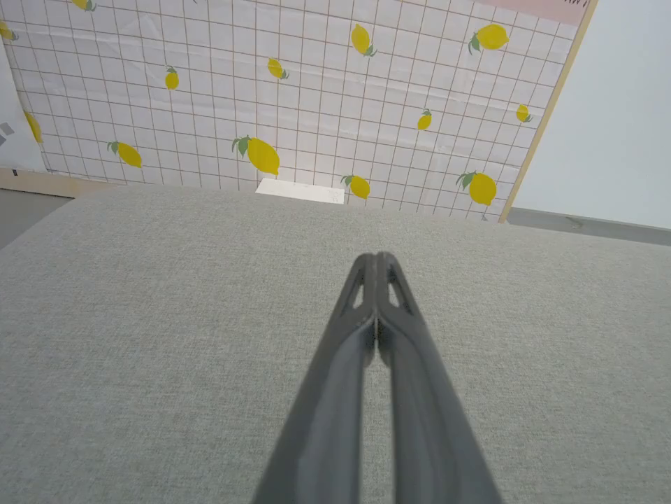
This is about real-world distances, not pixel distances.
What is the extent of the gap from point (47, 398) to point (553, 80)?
0.990 meters

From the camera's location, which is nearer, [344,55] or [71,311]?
[71,311]

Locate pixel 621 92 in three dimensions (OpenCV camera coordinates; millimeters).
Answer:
(840, -470, 910)

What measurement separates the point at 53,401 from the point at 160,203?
232mm

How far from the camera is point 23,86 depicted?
2.695 feet

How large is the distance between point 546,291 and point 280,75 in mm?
724

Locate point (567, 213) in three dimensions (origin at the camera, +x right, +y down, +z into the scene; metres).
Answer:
(0.823, -0.139, 1.153)

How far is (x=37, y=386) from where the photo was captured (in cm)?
20.1

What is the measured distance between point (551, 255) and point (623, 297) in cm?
7.9

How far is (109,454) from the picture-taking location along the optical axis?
0.176m

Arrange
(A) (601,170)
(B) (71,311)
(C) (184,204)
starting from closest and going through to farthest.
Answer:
(B) (71,311) < (C) (184,204) < (A) (601,170)

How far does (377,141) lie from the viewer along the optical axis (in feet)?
2.813

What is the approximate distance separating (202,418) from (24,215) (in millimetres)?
1083

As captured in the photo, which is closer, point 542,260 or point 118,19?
point 542,260

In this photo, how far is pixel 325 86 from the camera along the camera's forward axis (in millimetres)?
788

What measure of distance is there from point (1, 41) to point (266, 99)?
598mm

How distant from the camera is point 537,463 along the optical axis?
0.594 ft

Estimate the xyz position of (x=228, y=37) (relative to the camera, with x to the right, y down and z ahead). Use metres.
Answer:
(-0.232, -0.467, 0.741)

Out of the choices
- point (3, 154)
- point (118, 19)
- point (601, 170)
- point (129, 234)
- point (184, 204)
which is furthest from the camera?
point (601, 170)

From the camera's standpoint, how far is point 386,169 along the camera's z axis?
899 millimetres

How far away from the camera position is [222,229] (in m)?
0.343

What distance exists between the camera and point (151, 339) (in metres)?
0.232

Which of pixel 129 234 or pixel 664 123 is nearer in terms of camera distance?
pixel 129 234
